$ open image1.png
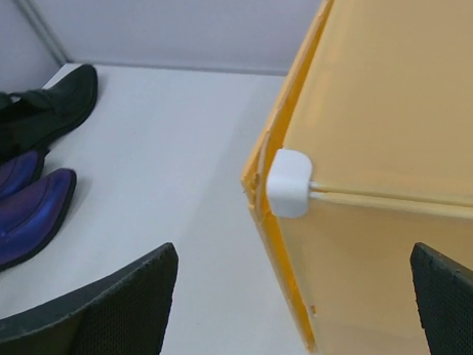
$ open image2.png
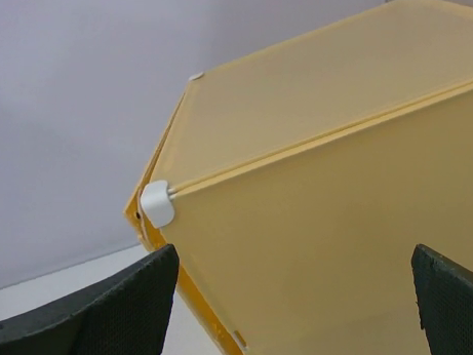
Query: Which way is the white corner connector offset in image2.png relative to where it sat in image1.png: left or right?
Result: left
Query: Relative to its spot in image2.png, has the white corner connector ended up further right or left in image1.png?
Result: right
